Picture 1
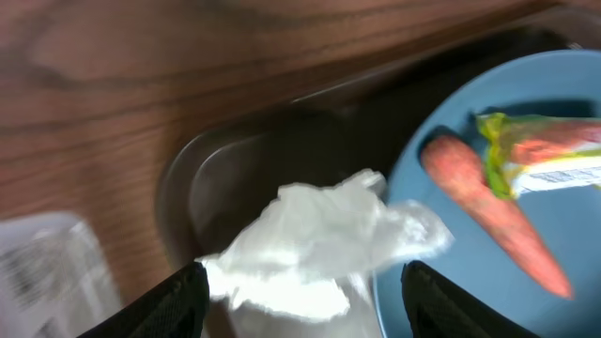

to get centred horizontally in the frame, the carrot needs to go left.
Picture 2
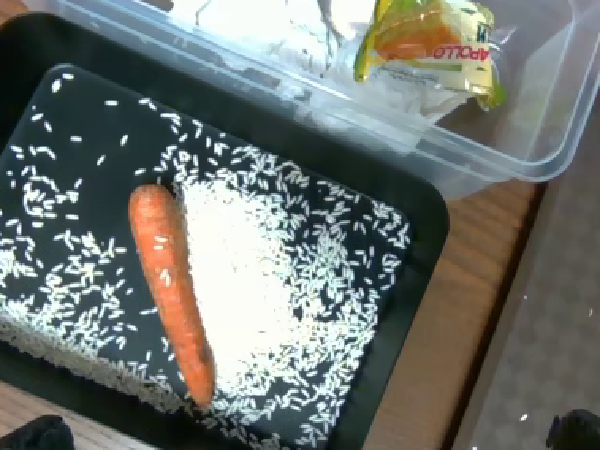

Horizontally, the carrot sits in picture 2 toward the left.
